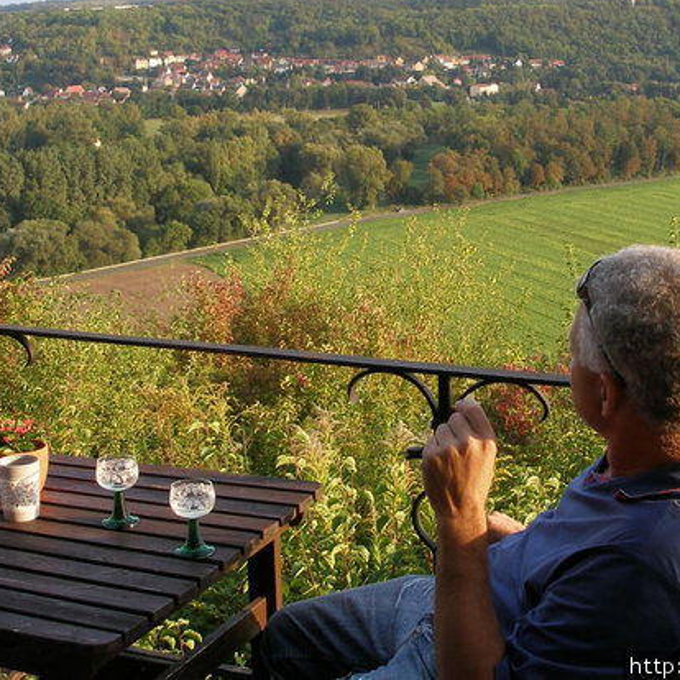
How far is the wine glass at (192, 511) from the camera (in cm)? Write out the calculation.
Edges: (192, 478), (190, 558)
True size ≈ 15.1 cm
Size in pixels = sqrt((192 - 190)^2 + (558 - 478)^2) = 80 px
Focal length ≈ 1080 px
Depth = focal length * true size / size in pixels = 1080 * 15.1 / 80 = 203.8 cm
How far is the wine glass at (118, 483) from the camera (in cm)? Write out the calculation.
Edges: (117, 456), (117, 530)
True size ≈ 14.9 cm
Size in pixels = 530 - 456 = 74 px
Depth = focal length * true size / size in pixels = 1080 * 14.9 / 74 = 217.5 cm
